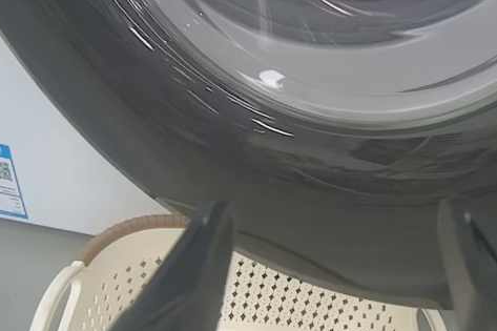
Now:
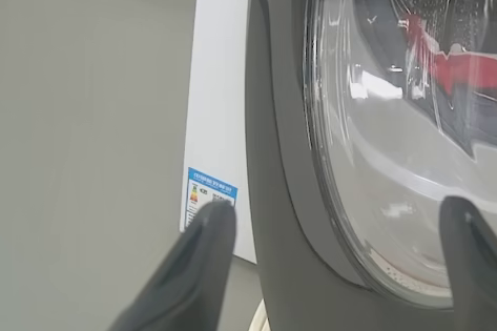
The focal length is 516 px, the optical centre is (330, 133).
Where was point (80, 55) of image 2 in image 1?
out of view
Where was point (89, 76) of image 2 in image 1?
out of view
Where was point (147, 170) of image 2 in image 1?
out of view
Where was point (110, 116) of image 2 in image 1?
out of view
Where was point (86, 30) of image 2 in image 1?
out of view
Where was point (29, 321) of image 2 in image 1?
out of view
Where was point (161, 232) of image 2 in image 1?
out of view
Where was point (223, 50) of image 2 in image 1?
out of view
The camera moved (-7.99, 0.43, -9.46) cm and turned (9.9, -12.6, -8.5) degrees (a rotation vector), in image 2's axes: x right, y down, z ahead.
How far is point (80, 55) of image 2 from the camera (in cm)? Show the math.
Same point in image 1: out of view, so can't triangulate
Depth ≈ 98.0 cm
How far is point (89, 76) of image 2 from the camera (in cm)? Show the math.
Same point in image 1: out of view, so can't triangulate
Depth ≈ 94.7 cm
